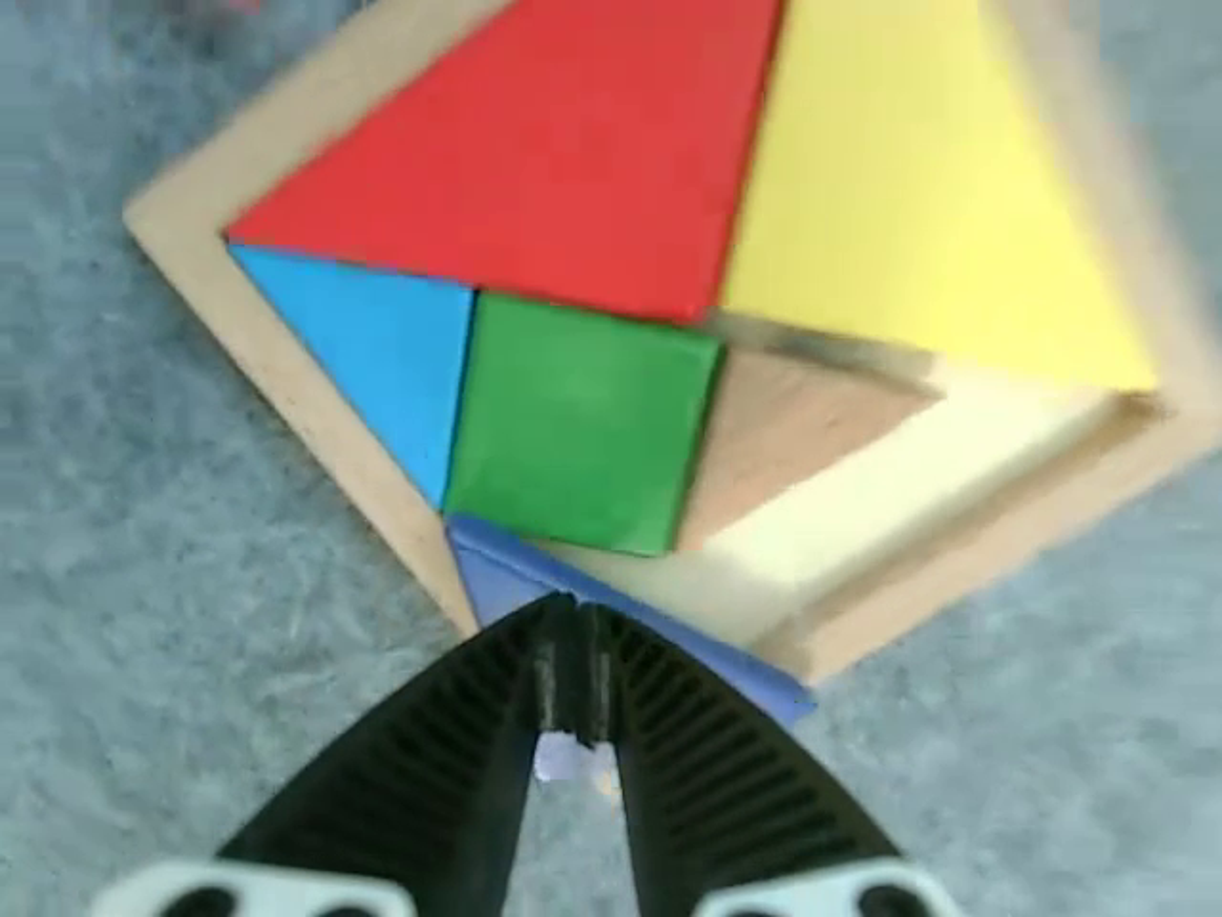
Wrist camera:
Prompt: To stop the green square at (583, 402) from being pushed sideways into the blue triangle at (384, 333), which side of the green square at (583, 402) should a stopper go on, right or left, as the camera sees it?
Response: Left.

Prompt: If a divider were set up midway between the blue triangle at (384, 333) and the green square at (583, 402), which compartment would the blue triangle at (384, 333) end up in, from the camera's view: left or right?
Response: Left.

